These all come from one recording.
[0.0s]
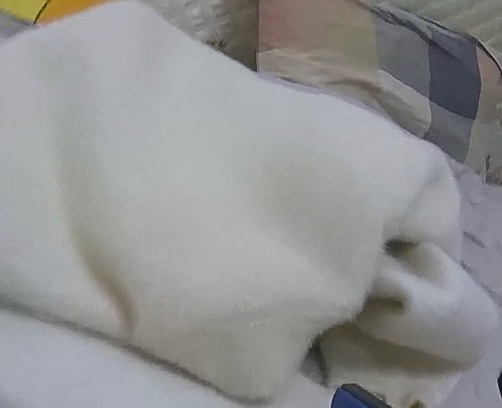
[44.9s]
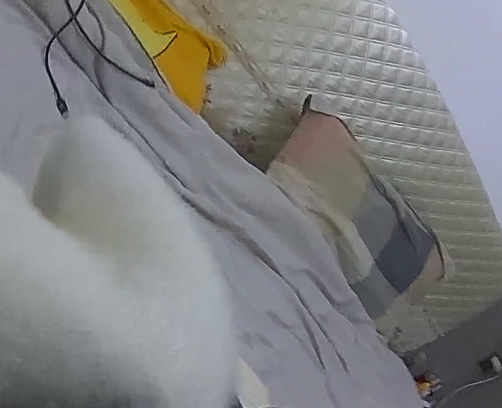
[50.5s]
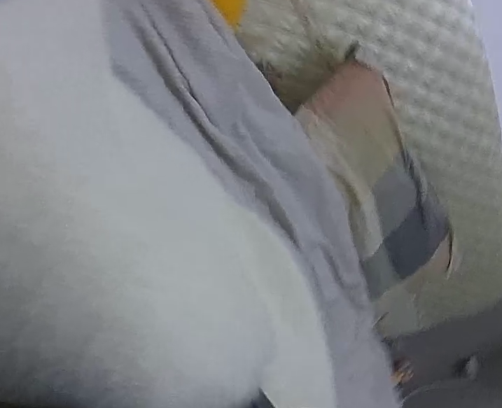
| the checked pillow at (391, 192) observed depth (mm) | 1177 |
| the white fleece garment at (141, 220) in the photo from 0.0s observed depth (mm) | 286 |
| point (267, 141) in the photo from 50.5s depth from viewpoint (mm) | 718 |
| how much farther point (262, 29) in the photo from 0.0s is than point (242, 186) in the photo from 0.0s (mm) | 571 |
